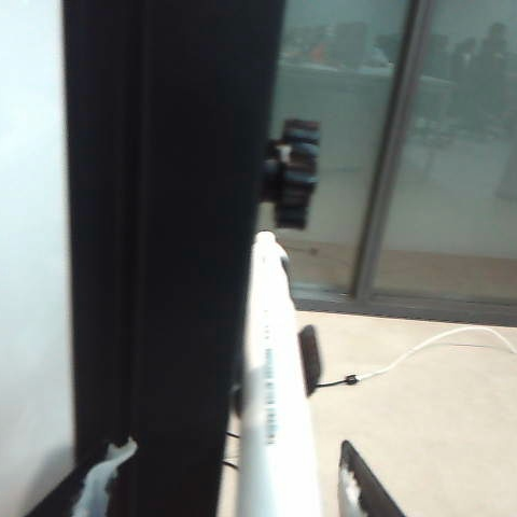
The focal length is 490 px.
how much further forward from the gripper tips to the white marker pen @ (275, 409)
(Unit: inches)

0.2 in

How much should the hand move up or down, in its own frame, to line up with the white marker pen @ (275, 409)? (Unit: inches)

0.2 in up

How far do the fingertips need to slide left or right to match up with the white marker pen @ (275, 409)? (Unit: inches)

0.4 in to the right

